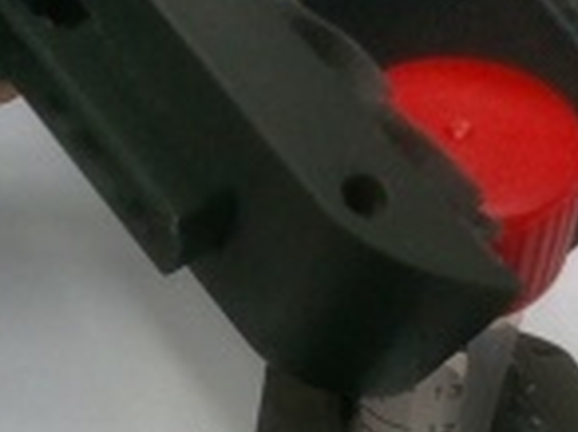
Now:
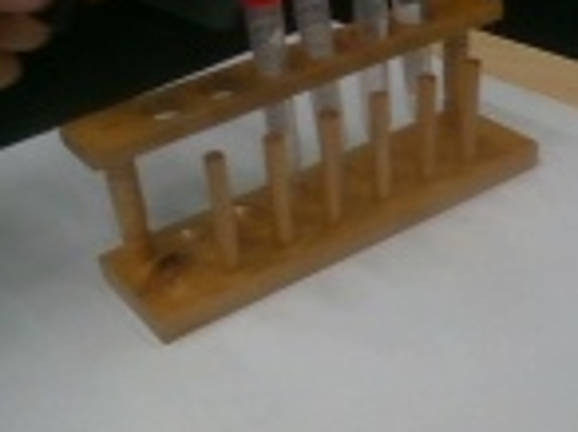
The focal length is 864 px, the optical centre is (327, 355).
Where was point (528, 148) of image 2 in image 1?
out of view
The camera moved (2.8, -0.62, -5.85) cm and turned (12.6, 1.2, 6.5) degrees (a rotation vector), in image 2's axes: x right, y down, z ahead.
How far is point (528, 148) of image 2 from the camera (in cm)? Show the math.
Match in image 1: out of view, so can't triangulate
Estimated depth: about 47.5 cm
